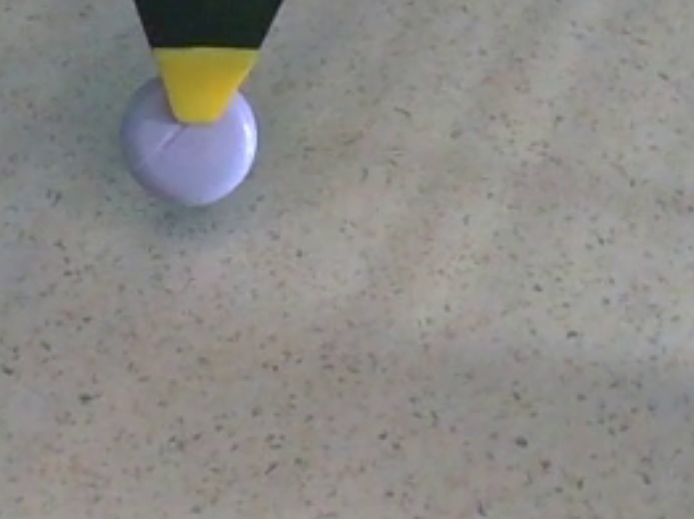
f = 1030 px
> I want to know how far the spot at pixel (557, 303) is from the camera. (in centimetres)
38.1
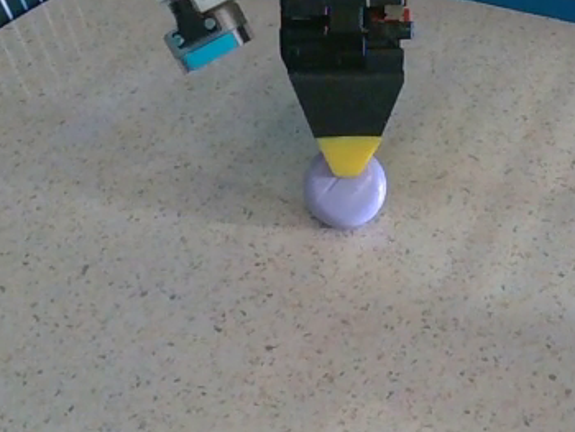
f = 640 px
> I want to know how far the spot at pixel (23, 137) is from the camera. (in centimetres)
49.5
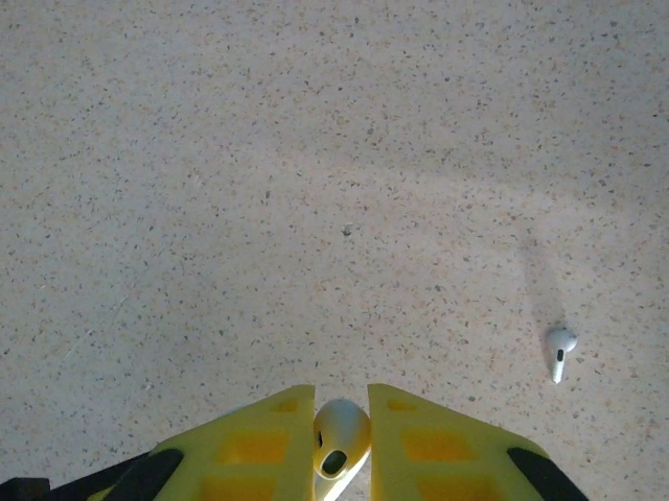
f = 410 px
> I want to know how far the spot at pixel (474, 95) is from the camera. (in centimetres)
27.7
